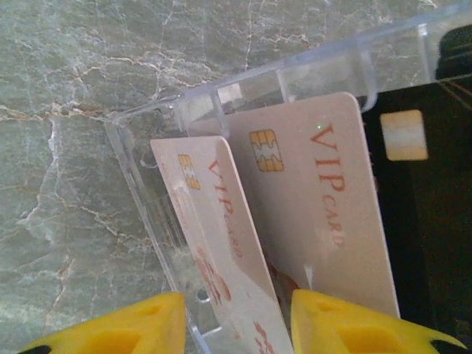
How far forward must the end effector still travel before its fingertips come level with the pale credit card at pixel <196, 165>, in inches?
0.9in or so.
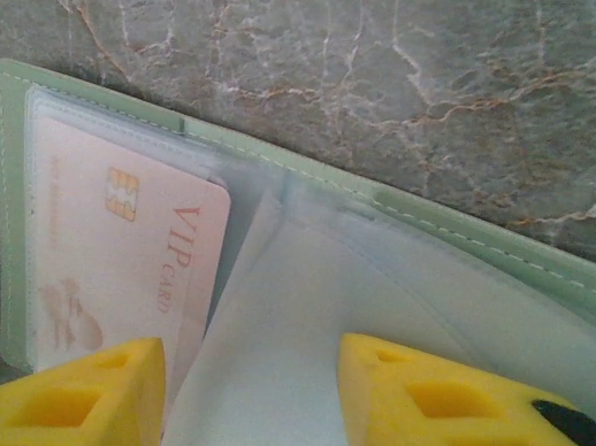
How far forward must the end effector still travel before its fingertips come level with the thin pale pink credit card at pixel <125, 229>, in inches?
0.9in or so.
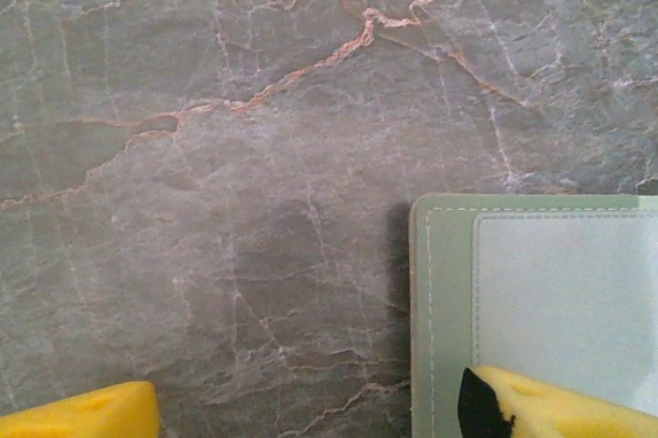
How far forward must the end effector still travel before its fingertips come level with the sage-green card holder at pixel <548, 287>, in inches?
0.9in or so.
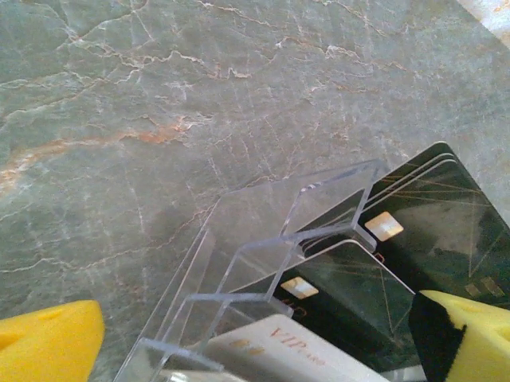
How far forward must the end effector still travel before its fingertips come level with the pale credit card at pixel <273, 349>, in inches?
0.3in or so.
